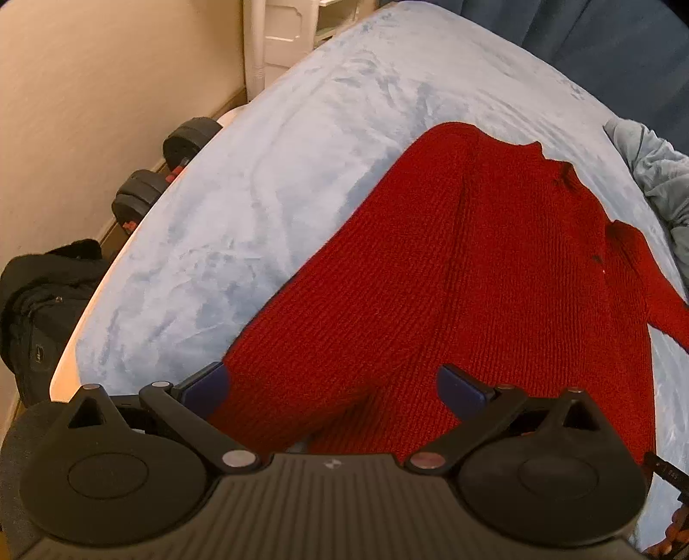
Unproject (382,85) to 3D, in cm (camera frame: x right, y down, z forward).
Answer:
(7.3, -34.5, 45.8)

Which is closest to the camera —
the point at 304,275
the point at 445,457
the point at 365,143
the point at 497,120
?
the point at 445,457

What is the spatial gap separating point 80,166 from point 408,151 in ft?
2.26

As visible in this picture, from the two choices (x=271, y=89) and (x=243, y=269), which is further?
(x=271, y=89)

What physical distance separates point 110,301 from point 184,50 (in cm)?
78.1

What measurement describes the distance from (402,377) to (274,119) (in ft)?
1.17

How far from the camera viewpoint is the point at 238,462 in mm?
60

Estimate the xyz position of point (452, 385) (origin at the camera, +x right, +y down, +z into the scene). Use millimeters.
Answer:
(46, 38, 118)

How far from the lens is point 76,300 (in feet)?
1.17

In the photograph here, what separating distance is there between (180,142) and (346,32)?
1.679 ft

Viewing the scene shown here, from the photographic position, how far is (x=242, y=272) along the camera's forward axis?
0.923 feet

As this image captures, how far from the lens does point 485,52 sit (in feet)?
2.25

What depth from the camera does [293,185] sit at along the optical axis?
33.5cm

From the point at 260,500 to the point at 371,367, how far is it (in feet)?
0.66

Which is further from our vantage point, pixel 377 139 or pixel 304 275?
pixel 377 139

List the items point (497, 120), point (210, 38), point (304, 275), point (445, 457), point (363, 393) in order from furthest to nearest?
1. point (210, 38)
2. point (497, 120)
3. point (304, 275)
4. point (363, 393)
5. point (445, 457)

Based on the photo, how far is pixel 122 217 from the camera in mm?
656

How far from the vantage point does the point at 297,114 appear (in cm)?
39.0

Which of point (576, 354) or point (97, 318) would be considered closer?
point (97, 318)

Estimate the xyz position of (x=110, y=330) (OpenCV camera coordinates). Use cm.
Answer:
(-21.1, 3.7, 23.8)

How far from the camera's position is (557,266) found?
0.33 meters

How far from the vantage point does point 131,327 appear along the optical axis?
243 millimetres

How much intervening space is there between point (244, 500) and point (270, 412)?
17.9cm
